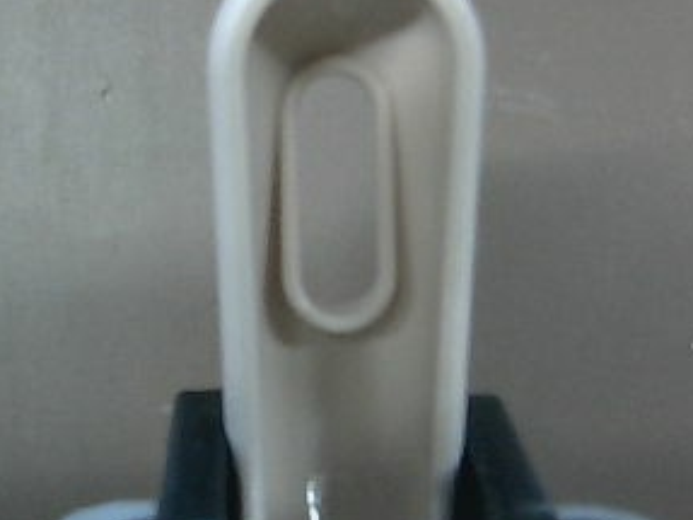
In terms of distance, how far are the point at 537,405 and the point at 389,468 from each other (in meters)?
0.065

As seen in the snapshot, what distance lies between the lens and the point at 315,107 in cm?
21.6

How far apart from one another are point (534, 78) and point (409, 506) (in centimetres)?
9.7

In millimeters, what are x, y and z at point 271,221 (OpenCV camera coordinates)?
(-10, -5, 153)

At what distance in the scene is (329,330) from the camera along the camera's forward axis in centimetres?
16.7

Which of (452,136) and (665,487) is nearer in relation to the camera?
(452,136)

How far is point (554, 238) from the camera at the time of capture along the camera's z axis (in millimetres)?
219

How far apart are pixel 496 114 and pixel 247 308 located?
0.304 ft

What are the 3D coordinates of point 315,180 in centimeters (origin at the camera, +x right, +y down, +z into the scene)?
(-0.6, -1.6, 21.7)

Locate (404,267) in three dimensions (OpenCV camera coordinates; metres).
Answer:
(0.009, 0.001, 0.170)

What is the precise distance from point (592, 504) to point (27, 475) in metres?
0.108

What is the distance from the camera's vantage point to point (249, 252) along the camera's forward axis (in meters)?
0.144

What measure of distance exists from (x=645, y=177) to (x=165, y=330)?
0.097 m

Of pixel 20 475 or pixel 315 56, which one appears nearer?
pixel 315 56

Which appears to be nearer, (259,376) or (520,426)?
(259,376)

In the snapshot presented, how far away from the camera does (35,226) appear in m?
0.217

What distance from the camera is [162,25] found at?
21.8cm

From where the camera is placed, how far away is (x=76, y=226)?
0.217 m

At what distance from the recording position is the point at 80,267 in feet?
0.711

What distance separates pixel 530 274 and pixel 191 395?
0.089 metres

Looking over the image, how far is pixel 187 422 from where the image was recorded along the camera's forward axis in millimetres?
143
